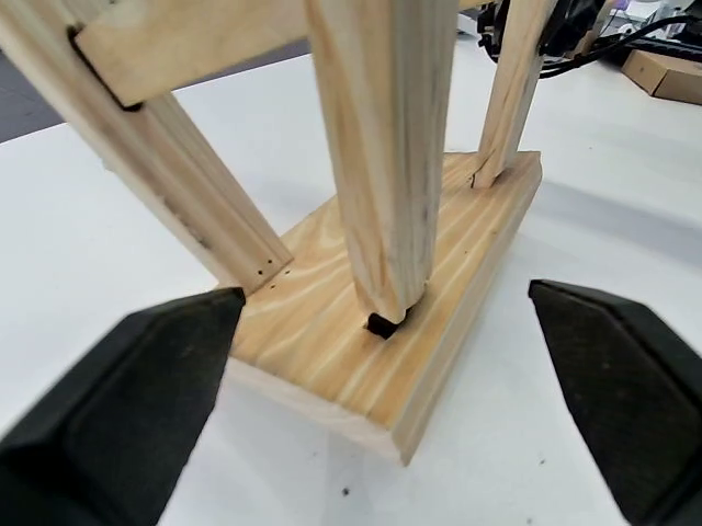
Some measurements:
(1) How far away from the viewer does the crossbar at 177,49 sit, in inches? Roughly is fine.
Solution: 4 in or so.
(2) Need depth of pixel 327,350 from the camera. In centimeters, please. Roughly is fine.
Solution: About 12 cm.
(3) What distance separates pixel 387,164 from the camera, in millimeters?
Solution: The camera is 76 mm from pixel 387,164.
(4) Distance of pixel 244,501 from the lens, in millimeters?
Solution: I'd estimate 144 mm.
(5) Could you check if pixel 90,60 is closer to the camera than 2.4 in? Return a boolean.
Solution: False
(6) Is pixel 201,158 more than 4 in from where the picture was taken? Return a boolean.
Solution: True
